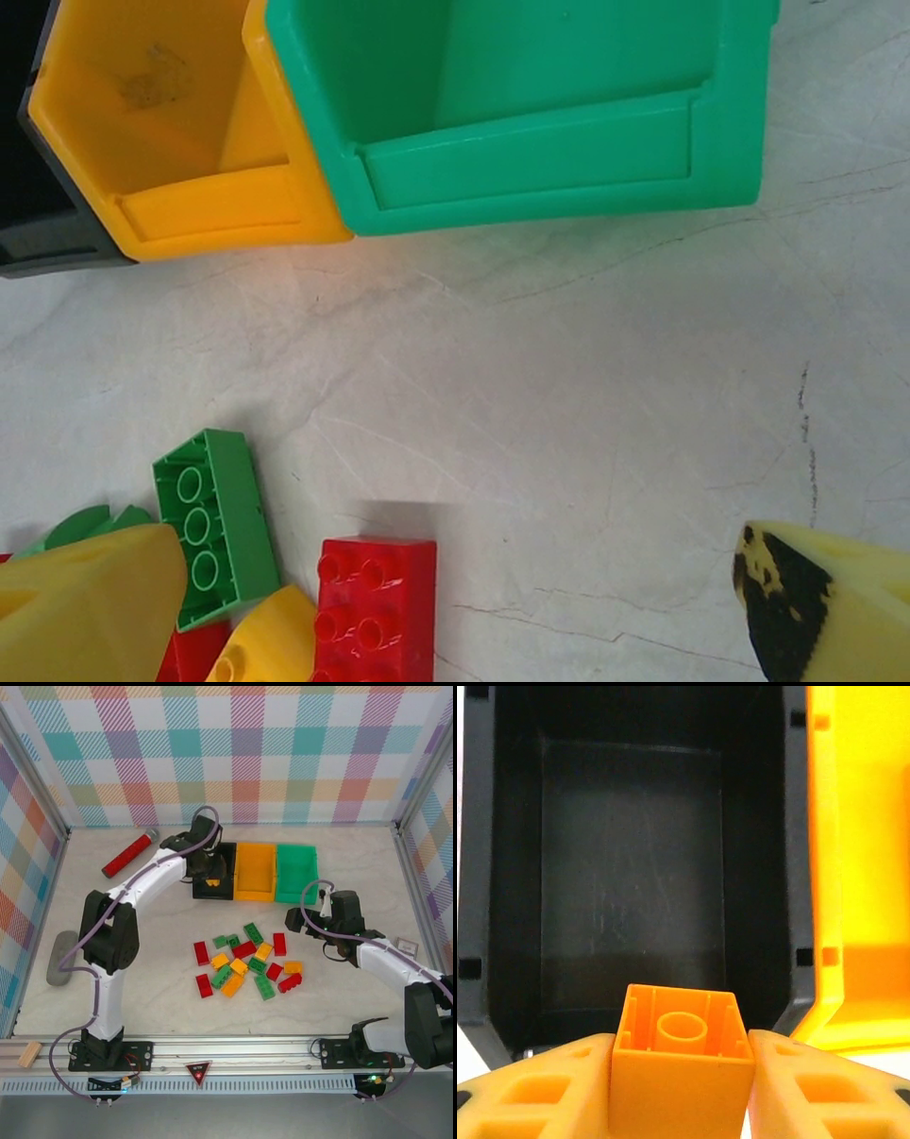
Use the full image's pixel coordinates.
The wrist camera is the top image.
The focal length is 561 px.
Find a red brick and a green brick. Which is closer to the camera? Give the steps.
Red brick: pixel (372, 604), depth ≈ 16.3 cm
Green brick: pixel (214, 526), depth ≈ 19.9 cm
Depths: 16.3 < 19.9
Closer to the camera: red brick
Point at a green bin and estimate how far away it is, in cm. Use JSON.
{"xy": [540, 143], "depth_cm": 14.6}
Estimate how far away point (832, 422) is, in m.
0.138
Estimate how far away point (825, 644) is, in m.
0.072
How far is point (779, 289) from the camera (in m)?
0.150
